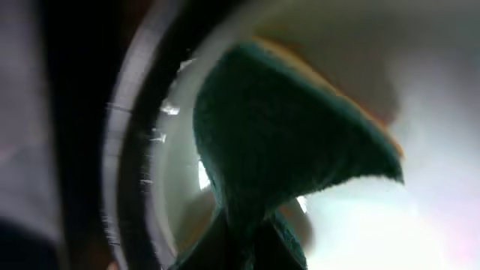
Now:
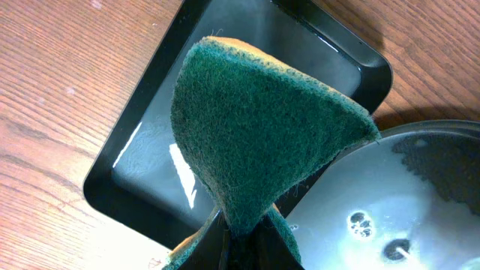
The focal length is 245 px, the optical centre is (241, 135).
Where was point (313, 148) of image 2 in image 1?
on the gripper
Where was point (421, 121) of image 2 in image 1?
out of view
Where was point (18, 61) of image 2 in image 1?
out of view
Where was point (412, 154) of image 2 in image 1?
out of view
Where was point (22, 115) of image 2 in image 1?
out of view
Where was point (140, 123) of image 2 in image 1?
out of view
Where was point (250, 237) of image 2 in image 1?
on the gripper
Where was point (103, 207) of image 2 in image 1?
out of view
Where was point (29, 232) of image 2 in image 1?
out of view
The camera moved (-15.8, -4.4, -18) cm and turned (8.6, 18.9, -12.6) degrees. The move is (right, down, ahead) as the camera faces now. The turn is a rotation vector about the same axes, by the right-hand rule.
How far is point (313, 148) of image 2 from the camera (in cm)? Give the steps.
Same point in image 1: it moves with the camera, so can't triangulate
Estimated depth ≈ 7.3 cm
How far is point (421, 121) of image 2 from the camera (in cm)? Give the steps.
Same point in image 1: out of view, so can't triangulate
Estimated depth ≈ 25.7 cm
